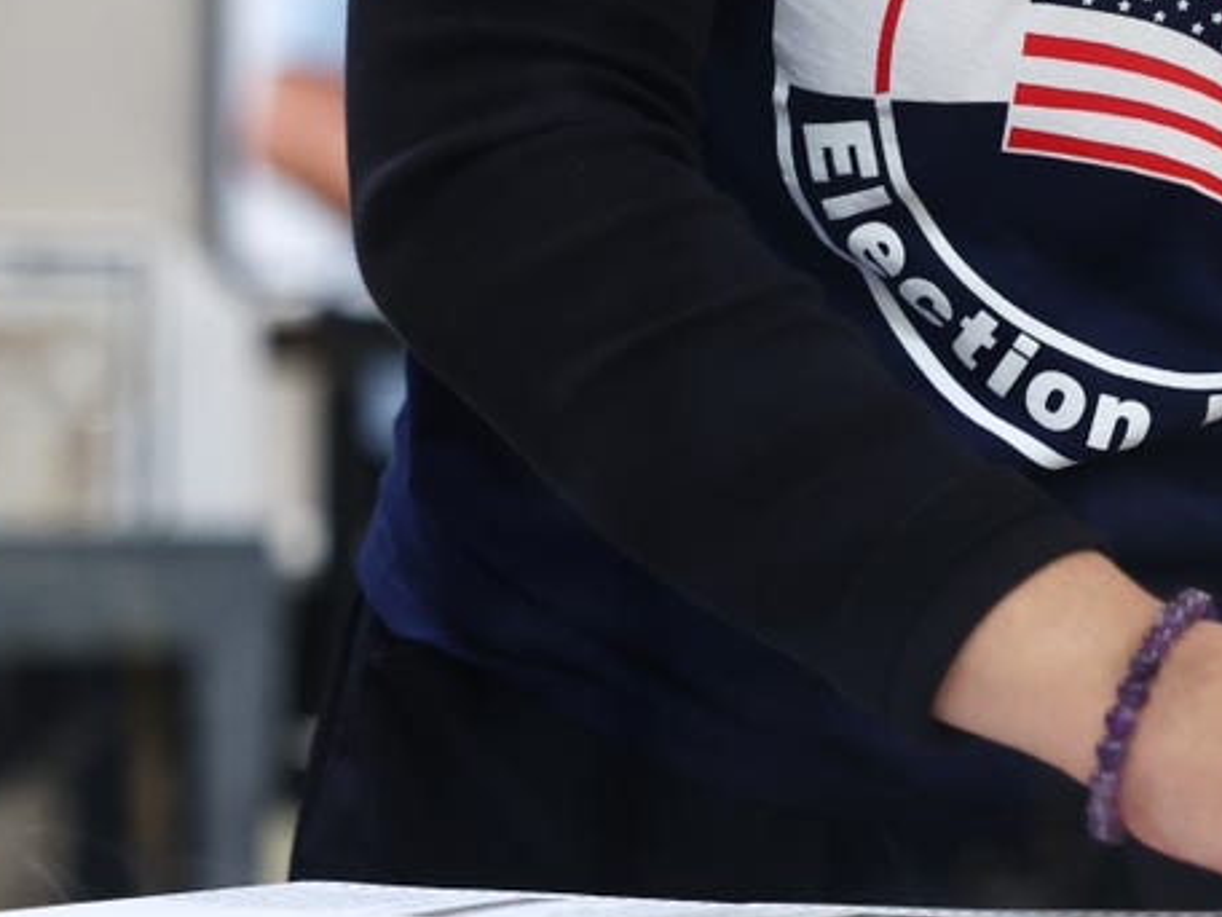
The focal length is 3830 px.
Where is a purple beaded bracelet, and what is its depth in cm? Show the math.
Location: (1132, 706)
Opposite edges: (1089, 832), (1185, 591)
Size in pixels = sqrt((1185 - 1089)^2 + (832 - 591)^2) = 259 px
Actual size: about 6.4 cm
Depth = focal length * actual size / size in pixels = 3830 * 6.4 / 259 = 94.6 cm
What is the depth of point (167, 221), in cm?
111.1
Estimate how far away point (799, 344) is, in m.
0.977
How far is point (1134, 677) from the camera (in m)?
0.933
